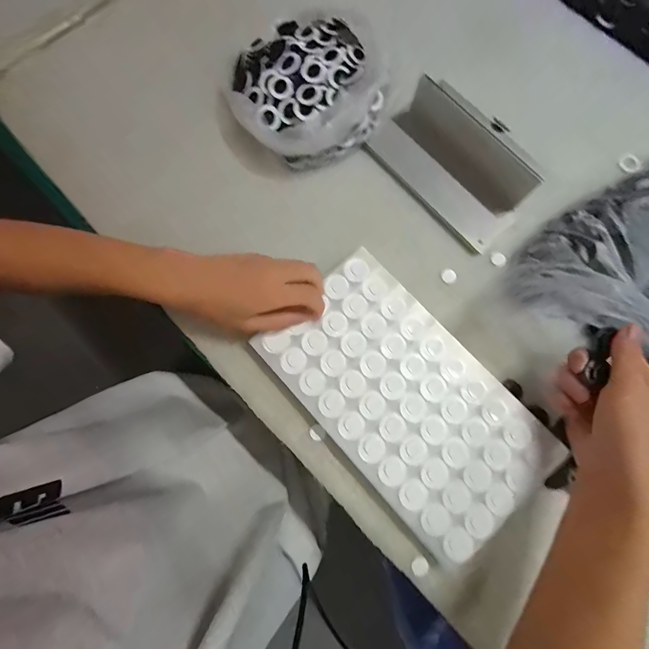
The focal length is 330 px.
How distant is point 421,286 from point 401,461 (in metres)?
0.206

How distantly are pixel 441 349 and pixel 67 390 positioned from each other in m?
0.451

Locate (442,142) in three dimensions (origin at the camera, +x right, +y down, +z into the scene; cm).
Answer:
(13.7, -21.1, 38.3)

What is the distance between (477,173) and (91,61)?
0.474 meters

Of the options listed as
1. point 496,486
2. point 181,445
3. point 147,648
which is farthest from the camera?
point 181,445

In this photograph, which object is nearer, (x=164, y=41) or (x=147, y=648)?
(x=147, y=648)

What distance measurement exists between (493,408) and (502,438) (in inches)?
1.17

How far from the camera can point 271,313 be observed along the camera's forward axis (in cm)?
31.6

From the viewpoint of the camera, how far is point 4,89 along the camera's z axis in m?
0.395

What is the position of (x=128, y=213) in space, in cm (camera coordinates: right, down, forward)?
(-26.8, -15.2, 45.1)

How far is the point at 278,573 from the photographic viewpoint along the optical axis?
1.376 ft

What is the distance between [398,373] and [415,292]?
0.123 meters

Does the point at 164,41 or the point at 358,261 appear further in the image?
the point at 164,41

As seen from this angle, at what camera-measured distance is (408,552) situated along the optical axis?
1.076ft

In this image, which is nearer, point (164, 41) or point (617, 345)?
point (617, 345)

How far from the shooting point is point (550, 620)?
25.1cm

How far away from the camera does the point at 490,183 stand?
1.241 feet

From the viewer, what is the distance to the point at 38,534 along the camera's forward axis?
204 mm

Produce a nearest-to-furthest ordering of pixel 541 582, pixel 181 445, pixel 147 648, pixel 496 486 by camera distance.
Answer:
pixel 147 648 → pixel 541 582 → pixel 496 486 → pixel 181 445

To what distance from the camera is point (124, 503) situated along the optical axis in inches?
10.90

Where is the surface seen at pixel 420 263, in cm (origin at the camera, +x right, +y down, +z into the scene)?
(11.9, -7.5, 40.8)

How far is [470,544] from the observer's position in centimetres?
30.9

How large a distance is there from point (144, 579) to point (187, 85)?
0.625 metres
